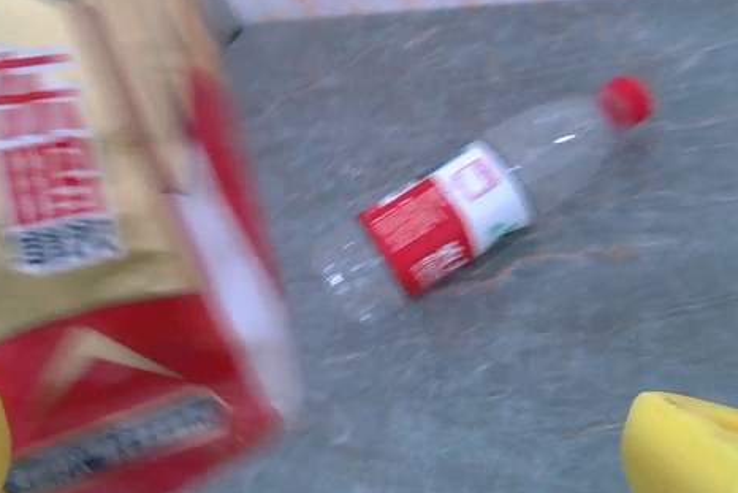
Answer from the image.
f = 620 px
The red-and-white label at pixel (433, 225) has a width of 5.4cm.
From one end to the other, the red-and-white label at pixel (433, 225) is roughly 8.6cm.
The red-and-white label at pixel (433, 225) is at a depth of 35.9cm.
